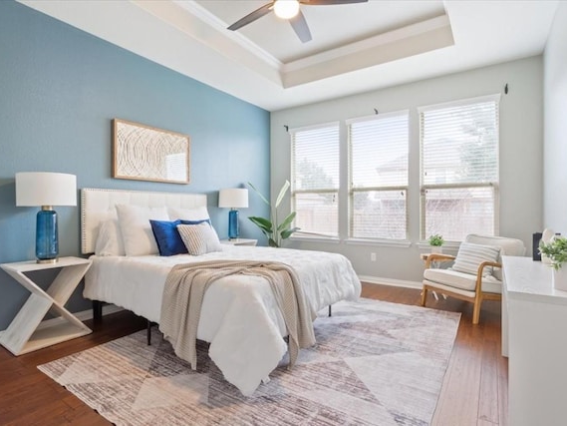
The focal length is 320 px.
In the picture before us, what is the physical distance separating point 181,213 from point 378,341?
2.50 metres

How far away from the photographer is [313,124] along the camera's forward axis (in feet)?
18.2

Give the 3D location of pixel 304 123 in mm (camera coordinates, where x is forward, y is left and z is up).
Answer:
(5632, -362, 1569)

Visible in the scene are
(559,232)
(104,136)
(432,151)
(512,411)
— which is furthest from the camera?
(432,151)

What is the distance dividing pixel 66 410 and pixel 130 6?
123 inches

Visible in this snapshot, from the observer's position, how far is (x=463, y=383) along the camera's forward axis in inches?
82.6

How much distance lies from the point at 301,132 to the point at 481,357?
426 cm

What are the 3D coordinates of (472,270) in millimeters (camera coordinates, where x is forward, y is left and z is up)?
(3584, -2080, -637)

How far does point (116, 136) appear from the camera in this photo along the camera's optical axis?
3.47 m

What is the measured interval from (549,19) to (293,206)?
3974 mm

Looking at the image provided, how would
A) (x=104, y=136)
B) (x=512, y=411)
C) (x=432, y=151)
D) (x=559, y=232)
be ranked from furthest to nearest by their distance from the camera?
(x=432, y=151) > (x=104, y=136) > (x=559, y=232) > (x=512, y=411)

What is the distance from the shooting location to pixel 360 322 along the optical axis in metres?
3.19

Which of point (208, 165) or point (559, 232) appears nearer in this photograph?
point (559, 232)

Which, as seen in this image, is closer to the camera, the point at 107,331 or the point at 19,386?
the point at 19,386

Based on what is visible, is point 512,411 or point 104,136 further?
point 104,136

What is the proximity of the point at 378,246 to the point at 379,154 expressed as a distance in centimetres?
141

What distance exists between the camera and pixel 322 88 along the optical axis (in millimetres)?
4809

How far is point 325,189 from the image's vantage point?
5.46 metres

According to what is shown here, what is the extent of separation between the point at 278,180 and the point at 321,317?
3164 mm

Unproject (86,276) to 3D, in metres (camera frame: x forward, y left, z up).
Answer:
(3.11, 1.94, -0.63)

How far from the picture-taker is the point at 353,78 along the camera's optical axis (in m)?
4.44

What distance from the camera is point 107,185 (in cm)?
345

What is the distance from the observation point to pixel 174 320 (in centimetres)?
220
